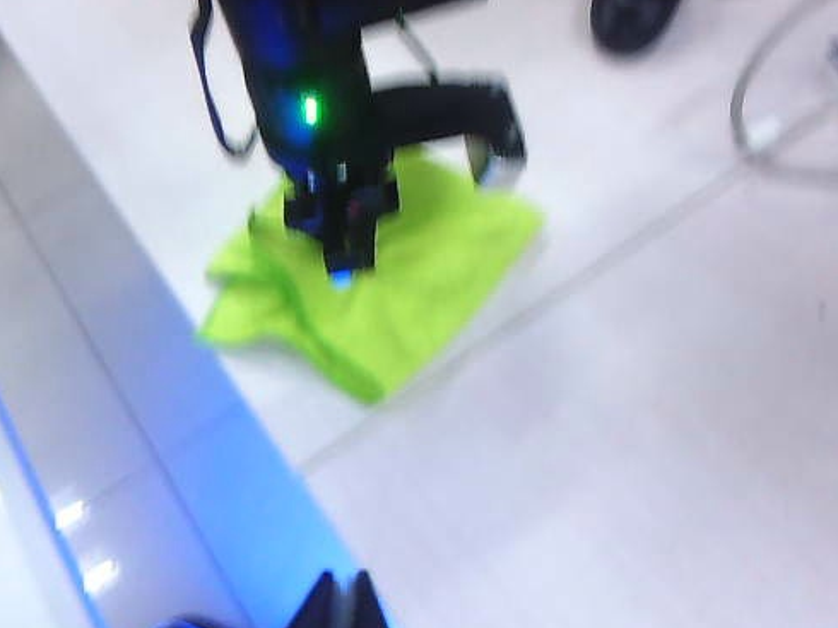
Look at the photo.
<question>What is the fingertip distance to the rag at 387,281? Tell me briefly.</question>
<answer>About 362mm straight-line.</answer>
